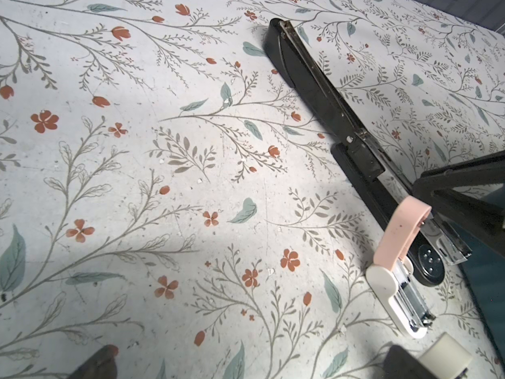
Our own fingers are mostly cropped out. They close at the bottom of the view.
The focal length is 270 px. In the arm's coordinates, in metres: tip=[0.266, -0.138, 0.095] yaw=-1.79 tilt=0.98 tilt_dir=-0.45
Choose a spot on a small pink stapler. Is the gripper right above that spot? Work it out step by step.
Small pink stapler: pixel (390, 272)
Where the gripper would land: (201, 360)
Gap right in the picture ≈ 0.137 m
Gap up in the picture ≈ 0.054 m
Picture right, in the arm's axes = (cos(yaw), sin(yaw)) = (cos(-1.79), sin(-1.79)) = (-0.217, -0.976)
Picture up, in the arm's axes = (-sin(yaw), cos(yaw)) = (0.976, -0.217)
Move = gap right * picture right + gap up * picture up = 0.137 * (-0.217, -0.976) + 0.054 * (0.976, -0.217) = (0.023, -0.145) m
Target = tip + move = (0.266, -0.138) + (0.023, -0.145) = (0.289, -0.283) m
Distance to move = sqrt(0.023^2 + (-0.145)^2) = 0.147 m
Lined up (within 0.02 m)? 0.147 >= 0.02, so no
